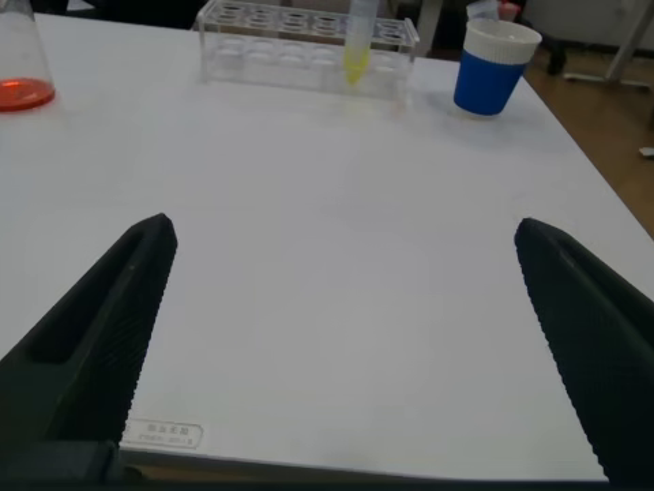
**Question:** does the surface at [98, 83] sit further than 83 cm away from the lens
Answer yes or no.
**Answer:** no

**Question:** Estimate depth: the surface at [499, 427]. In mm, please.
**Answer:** Approximately 241 mm.

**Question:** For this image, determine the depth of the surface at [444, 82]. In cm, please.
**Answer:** 58.3 cm, roughly.

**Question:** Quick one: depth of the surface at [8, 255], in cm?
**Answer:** Maybe 28.7 cm.

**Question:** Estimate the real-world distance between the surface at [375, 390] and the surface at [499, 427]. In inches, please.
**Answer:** Roughly 2.7 in.

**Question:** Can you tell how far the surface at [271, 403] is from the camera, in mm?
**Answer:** Its depth is about 235 mm.

